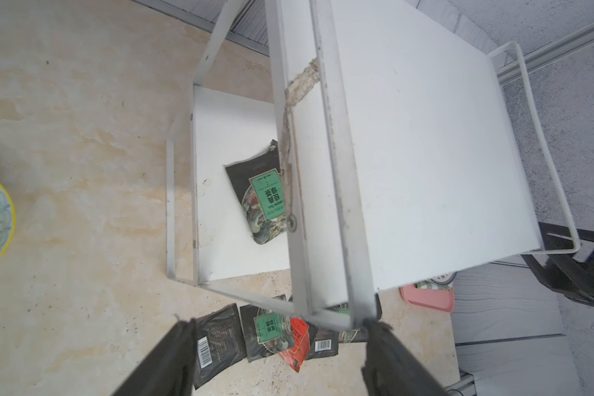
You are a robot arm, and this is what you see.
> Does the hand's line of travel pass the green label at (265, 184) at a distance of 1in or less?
nope
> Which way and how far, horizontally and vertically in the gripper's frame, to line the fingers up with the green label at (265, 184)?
left: 0.2in, down: 1.9in
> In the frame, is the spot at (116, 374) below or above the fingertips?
below
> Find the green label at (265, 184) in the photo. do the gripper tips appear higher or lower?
lower
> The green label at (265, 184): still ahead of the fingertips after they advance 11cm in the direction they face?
yep
